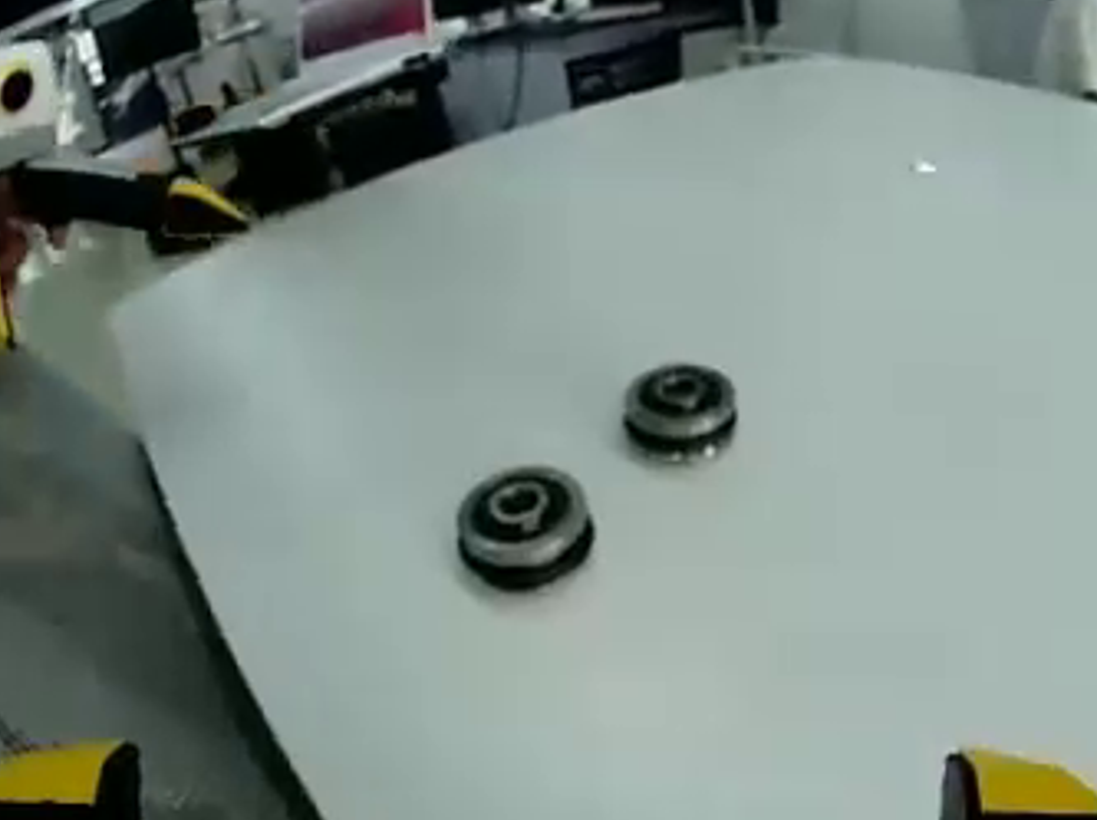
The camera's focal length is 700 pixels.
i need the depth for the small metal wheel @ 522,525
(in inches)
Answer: 9.0
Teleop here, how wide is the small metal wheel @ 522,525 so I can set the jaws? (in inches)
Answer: 1.8
